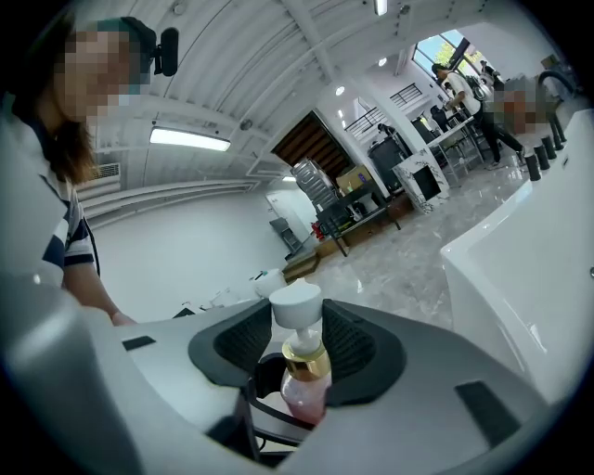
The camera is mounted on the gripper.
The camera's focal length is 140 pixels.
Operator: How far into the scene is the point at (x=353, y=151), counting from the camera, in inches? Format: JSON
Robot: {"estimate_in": 93.2}
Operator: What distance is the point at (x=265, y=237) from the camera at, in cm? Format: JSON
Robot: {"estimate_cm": 339.0}
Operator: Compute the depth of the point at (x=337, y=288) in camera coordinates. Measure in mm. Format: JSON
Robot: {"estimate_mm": 1532}
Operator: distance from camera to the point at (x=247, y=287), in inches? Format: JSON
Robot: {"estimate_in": 93.5}
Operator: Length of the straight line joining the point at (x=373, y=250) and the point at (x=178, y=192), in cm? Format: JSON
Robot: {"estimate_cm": 302.5}
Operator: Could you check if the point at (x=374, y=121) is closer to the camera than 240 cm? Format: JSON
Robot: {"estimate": false}
